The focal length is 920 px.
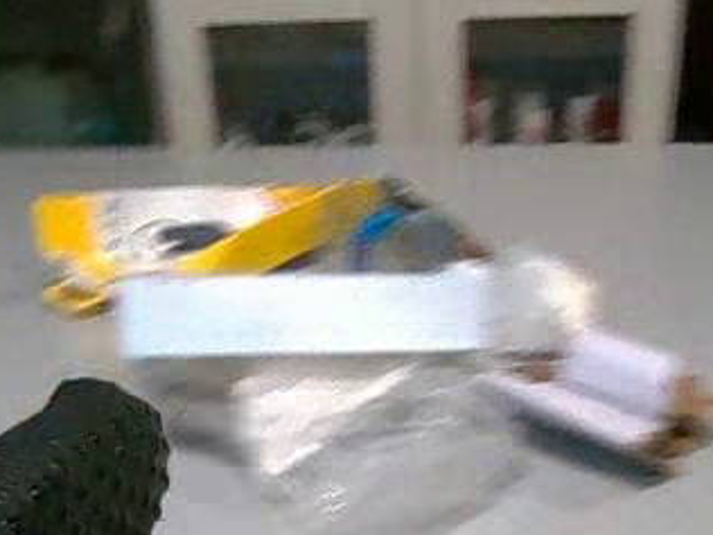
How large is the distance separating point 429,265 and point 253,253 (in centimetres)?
12.0

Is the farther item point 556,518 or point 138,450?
point 556,518

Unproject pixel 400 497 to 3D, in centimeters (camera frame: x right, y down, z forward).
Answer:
(1.4, 7.7, 30.0)

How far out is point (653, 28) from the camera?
49.66 inches

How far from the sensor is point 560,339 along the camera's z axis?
1.366ft

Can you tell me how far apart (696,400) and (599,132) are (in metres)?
1.077

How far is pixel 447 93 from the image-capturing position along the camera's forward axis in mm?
1318

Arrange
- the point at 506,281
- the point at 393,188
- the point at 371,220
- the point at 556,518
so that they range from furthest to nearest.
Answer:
1. the point at 393,188
2. the point at 371,220
3. the point at 506,281
4. the point at 556,518

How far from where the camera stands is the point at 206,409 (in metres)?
0.338

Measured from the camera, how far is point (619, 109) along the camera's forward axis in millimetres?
1327

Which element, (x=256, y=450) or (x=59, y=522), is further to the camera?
(x=256, y=450)

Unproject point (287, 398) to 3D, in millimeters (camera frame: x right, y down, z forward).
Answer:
(-25, 48, 330)

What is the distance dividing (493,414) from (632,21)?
1064 mm

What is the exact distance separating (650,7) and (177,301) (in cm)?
109.2

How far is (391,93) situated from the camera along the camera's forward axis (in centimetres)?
132.5

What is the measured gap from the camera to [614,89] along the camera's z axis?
132.6 cm

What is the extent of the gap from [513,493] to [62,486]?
0.266 meters

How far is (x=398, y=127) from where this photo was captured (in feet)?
4.403

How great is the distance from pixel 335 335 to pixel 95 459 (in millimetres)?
257

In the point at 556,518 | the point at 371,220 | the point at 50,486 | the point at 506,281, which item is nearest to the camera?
the point at 50,486

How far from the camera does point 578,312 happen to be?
1.360ft

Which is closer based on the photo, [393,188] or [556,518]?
[556,518]

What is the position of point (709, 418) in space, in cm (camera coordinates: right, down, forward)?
(13.5, 5.8, 33.9)
